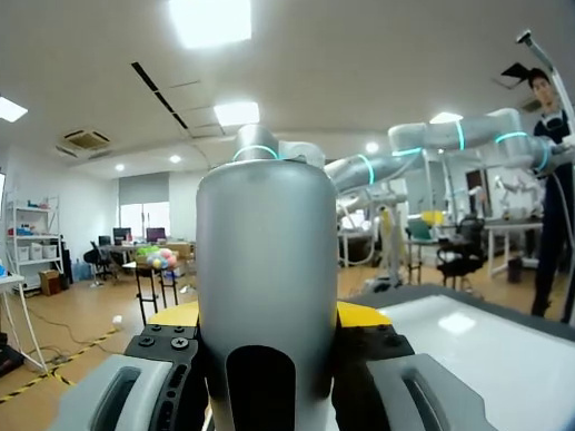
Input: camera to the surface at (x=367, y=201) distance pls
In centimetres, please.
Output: 159.3 centimetres.
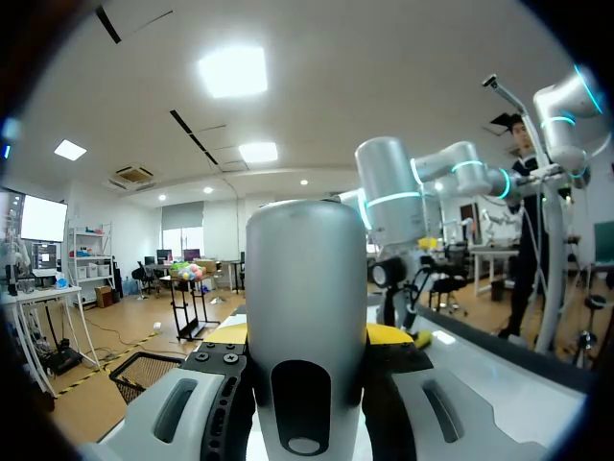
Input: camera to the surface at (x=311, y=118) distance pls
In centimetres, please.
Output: 236.0 centimetres.
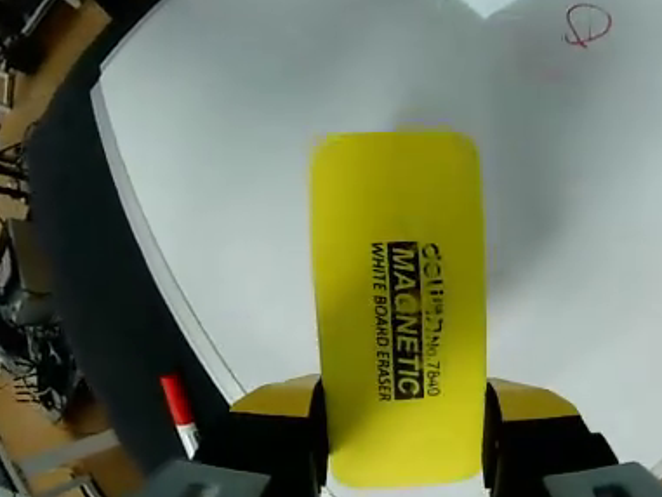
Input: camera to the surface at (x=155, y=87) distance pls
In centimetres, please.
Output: 27.2 centimetres.
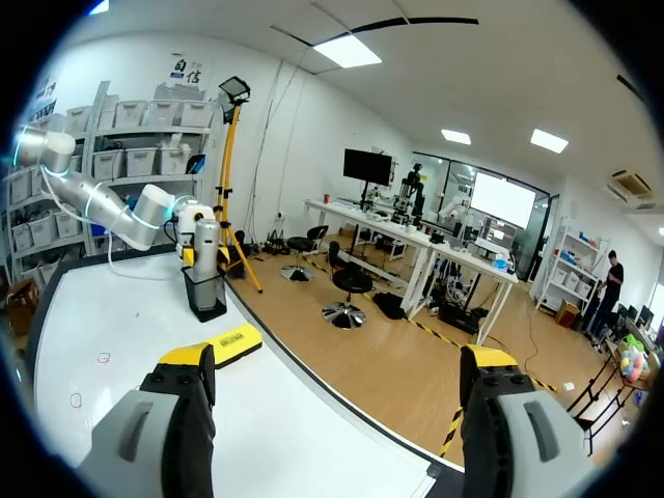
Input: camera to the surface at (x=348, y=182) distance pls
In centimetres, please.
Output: 382.3 centimetres.
